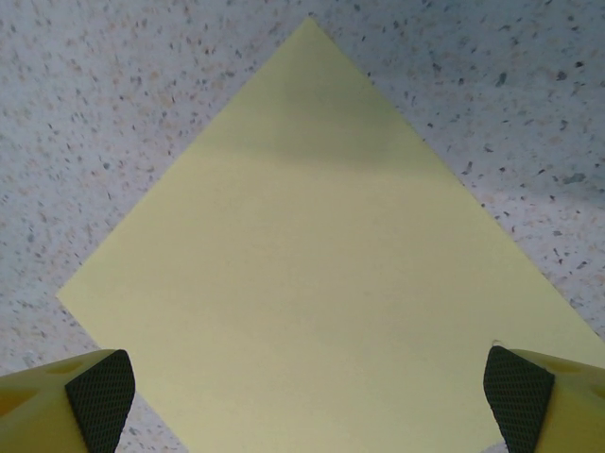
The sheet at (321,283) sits 166 mm from the camera.
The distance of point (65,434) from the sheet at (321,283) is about 111 mm.
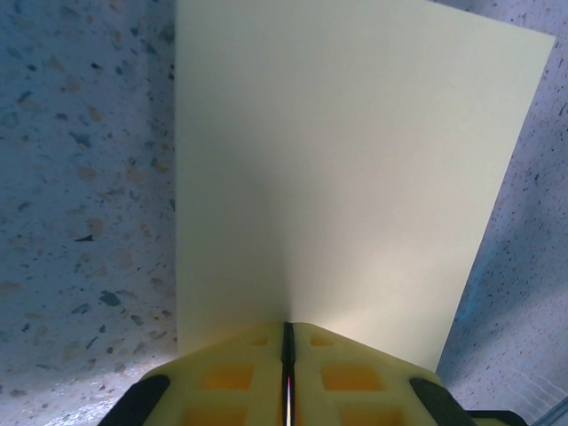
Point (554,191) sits 185 mm from the camera.
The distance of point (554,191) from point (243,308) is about 186 mm.
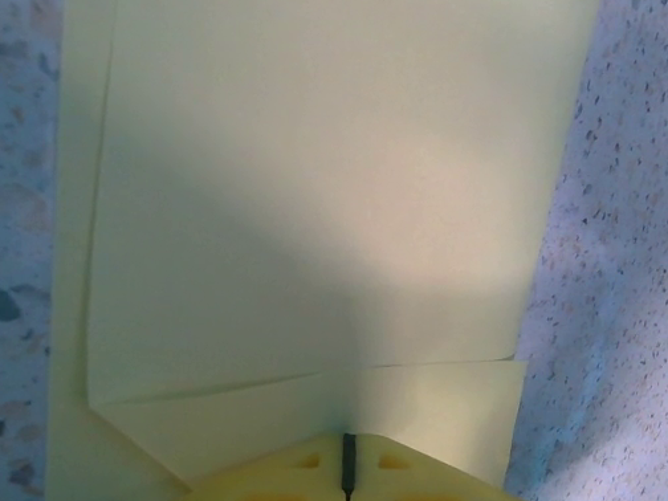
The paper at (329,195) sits 78 mm from the camera.
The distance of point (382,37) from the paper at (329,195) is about 25 mm.
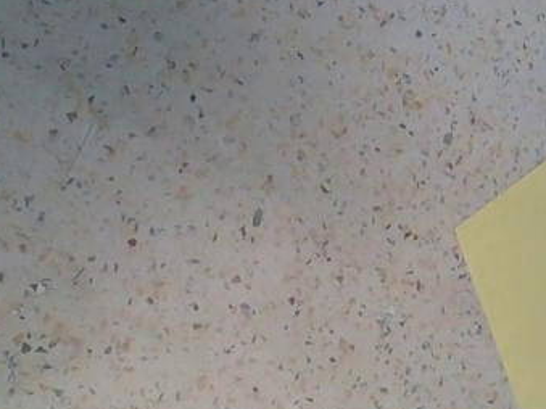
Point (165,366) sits 178 mm from the camera.
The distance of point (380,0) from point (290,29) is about 39 mm.
